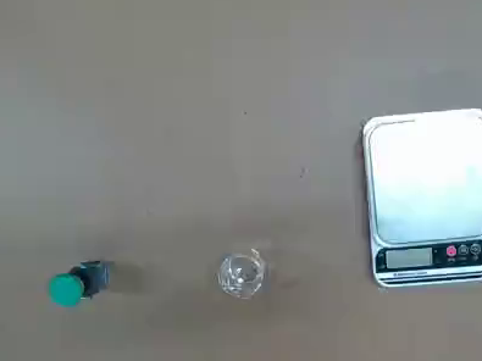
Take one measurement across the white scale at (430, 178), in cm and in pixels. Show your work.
Actual span ~ 20.1 cm
Edges: (425, 113), (438, 282)
Span in the image = sqrt((438 - 425)**2 + (282 - 113)**2) = 169 px
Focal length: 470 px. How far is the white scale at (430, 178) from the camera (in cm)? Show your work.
Depth = focal length * actual span / span in the image = 470 * 20.1 / 169 = 55.9 cm
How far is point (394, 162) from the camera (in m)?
0.541
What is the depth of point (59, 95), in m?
0.577
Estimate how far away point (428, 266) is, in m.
0.568
